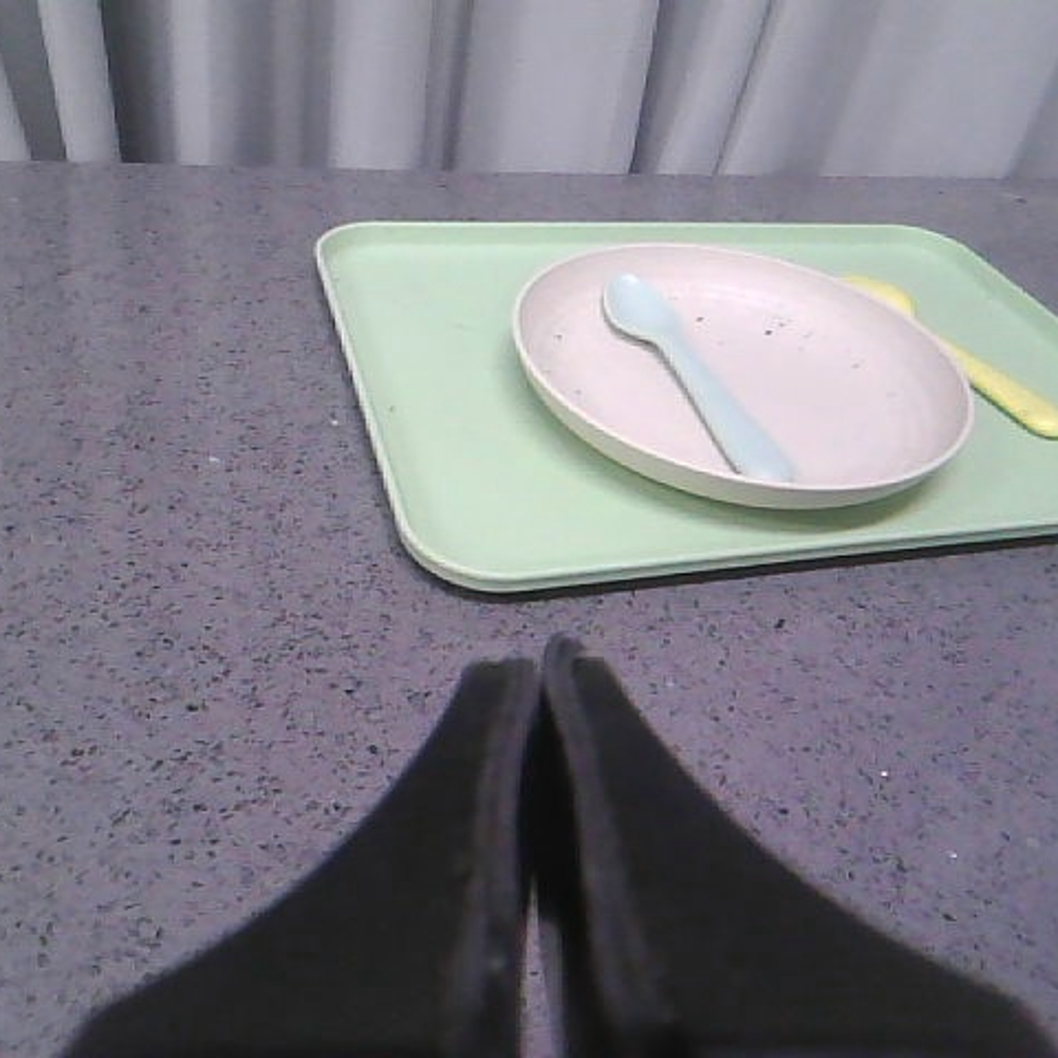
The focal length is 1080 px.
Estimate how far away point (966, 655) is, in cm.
37.7
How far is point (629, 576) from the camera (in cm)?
37.0
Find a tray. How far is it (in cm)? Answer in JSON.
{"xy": [505, 505], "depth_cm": 40.3}
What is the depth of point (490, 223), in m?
0.57
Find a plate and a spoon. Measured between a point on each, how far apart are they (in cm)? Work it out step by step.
Plate: at (854, 386), depth ≈ 50.1 cm
Spoon: at (633, 307), depth ≈ 51.6 cm
Offset across the image ≈ 10.8 cm
Depth offset = 51.6 - 50.1 = 1.5 cm
Distance = sqrt(offset across the image^2 + depth offset^2) = sqrt(10.8^2 + 1.5^2) = 10.9 cm
